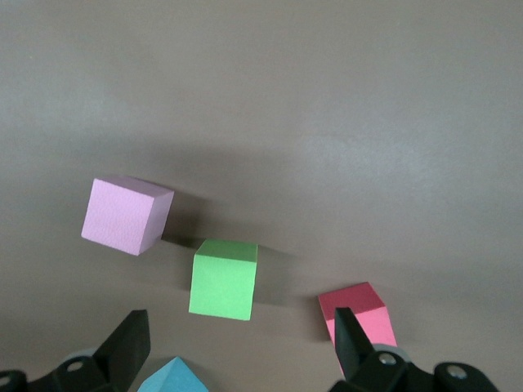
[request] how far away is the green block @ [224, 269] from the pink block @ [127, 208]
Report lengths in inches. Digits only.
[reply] 4.2
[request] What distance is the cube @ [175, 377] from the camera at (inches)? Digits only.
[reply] 14.0
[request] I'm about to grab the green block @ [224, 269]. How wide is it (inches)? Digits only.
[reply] 2.4
